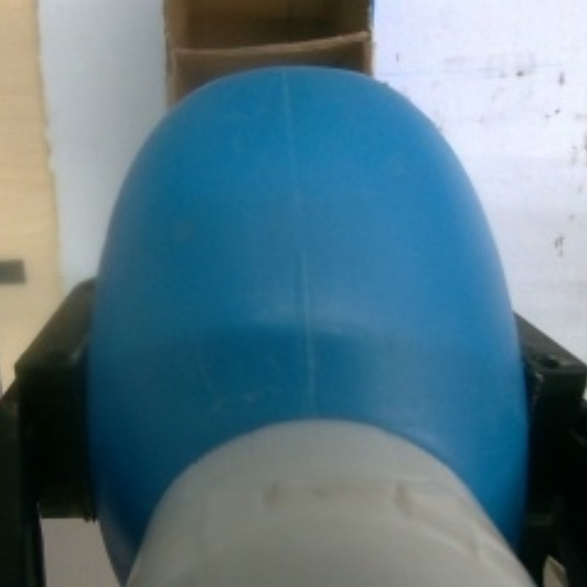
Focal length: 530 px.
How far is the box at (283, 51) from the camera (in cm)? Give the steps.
Real span ≈ 9.8 cm
Edge pixels: (167, 51), (370, 51)
Span in the image = 370 - 167 = 203 px
Depth = focal length × real span / span in the image = 530 × 9.8 / 203 = 25.6 cm
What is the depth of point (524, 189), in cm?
42.1
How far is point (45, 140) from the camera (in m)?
0.444
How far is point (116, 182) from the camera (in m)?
0.440
